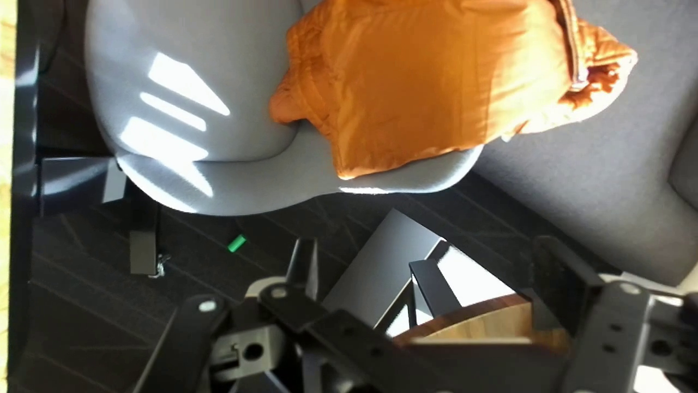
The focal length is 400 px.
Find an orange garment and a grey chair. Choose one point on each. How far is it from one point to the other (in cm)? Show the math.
Orange garment: pixel (425, 82), depth ≈ 55.8 cm
Grey chair: pixel (262, 185), depth ≈ 91.3 cm
Difference in the image plane ≈ 33.4 cm
Depth difference = 91.3 − 55.8 = 35.5 cm
Total distance = √(difference in the image plane² + depth difference²) = √(33.4² + 35.5²) = 48.7 cm
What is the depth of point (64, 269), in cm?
126.0
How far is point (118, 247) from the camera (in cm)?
127.1
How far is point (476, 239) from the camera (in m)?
1.394
